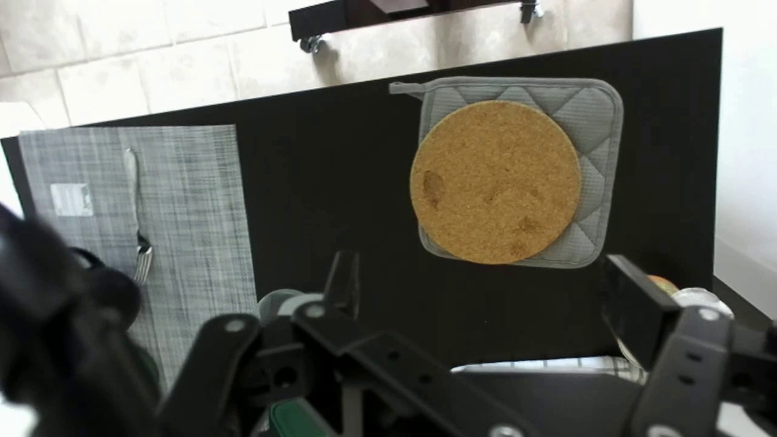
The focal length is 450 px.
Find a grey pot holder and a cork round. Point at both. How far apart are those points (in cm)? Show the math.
Grey pot holder: at (581, 102), depth ≈ 44.8 cm
Cork round: at (495, 175), depth ≈ 47.9 cm
Difference in the image plane ≈ 10.6 cm
Depth difference = 47.9 - 44.8 = 3.1 cm
Total distance = sqrt(difference in the image plane^2 + depth difference^2) = sqrt(10.6^2 + 3.1^2) = 11.0 cm
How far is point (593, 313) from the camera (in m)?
0.510
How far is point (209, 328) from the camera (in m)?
0.105
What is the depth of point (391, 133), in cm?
50.8
